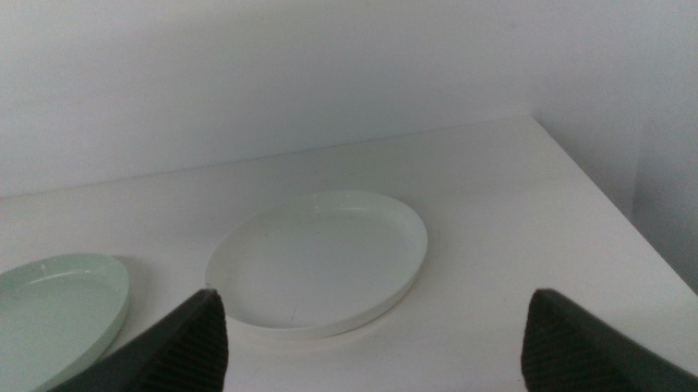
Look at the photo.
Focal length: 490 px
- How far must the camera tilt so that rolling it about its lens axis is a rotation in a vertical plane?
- ~28 deg
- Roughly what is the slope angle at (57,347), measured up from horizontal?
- ~0 deg
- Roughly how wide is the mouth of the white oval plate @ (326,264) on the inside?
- ~7.0 inches
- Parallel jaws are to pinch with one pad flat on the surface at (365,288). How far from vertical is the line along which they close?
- ~0 deg
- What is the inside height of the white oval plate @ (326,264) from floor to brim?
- ~0.5 inches
